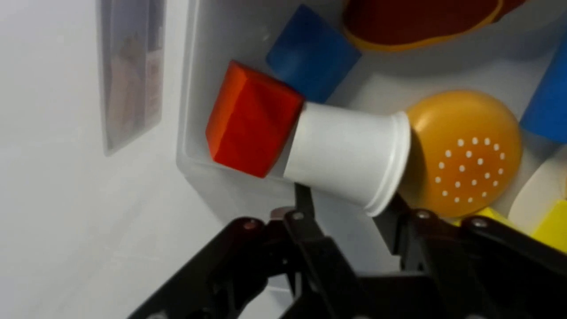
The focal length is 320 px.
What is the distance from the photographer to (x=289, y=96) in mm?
130

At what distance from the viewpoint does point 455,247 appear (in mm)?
99

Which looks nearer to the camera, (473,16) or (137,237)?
(473,16)

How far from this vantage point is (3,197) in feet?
0.627

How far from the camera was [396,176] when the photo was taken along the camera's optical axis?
13.2 cm

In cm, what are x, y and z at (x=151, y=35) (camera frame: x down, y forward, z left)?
(-4.9, 12.7, 5.3)

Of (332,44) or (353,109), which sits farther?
(353,109)

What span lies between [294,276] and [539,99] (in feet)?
0.465

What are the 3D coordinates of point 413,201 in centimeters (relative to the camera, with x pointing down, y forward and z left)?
(2.1, 17.2, -6.8)

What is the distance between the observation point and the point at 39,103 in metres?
0.167

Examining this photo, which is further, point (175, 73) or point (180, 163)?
point (180, 163)

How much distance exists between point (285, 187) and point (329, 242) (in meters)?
0.087

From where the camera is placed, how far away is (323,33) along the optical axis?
0.444ft

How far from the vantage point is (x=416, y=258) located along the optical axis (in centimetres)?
10.8

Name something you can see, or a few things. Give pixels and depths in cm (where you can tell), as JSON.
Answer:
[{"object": "red block", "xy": [254, 120], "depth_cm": 13.1}, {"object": "clear plastic bin", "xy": [184, 128]}, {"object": "orange disc", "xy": [469, 164], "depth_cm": 15.8}, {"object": "blue block", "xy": [312, 53], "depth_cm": 13.7}]

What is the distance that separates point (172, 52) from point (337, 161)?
0.305 ft

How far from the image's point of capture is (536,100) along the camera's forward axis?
6.14 inches
